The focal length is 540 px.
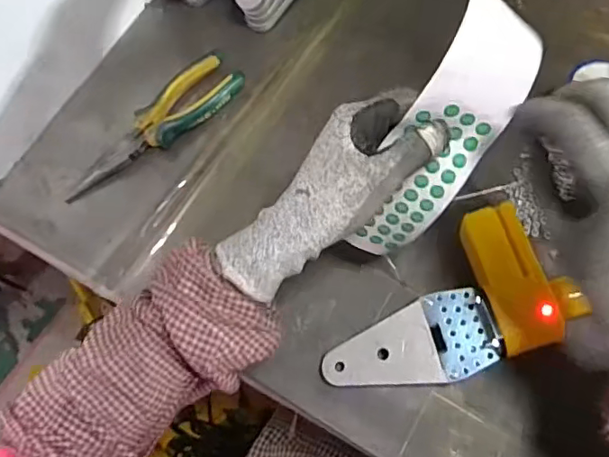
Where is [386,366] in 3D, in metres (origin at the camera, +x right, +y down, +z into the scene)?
(0.067, 0.111, 0.431)

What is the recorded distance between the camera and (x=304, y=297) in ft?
1.54

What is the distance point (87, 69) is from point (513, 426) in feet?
1.70

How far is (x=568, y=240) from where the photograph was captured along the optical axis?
0.28 meters

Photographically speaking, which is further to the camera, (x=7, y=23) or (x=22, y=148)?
(x=22, y=148)

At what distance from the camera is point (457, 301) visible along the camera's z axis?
0.43 meters

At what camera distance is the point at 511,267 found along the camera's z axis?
41.0cm

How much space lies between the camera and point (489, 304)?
410mm

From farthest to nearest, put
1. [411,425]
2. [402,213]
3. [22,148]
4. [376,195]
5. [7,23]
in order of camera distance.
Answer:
[22,148] → [7,23] → [411,425] → [402,213] → [376,195]

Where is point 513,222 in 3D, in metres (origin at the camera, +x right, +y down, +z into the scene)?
(0.168, -0.005, 0.419)

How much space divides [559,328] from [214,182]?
32.6 cm

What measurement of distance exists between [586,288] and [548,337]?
126 millimetres

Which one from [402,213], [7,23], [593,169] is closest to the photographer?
[593,169]

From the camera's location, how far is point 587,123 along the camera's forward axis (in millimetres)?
260

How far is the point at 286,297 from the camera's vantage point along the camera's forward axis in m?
0.47

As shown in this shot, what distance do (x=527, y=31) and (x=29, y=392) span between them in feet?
1.28

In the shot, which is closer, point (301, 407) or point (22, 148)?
point (301, 407)

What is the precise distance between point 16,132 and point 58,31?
10.2 centimetres

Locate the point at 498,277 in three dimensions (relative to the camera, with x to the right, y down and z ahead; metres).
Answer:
(0.152, 0.038, 0.412)

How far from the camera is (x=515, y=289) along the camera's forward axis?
1.329 ft

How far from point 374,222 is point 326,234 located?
0.275 feet

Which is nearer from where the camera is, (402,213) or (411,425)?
(402,213)

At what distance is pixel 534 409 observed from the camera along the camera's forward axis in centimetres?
42.5
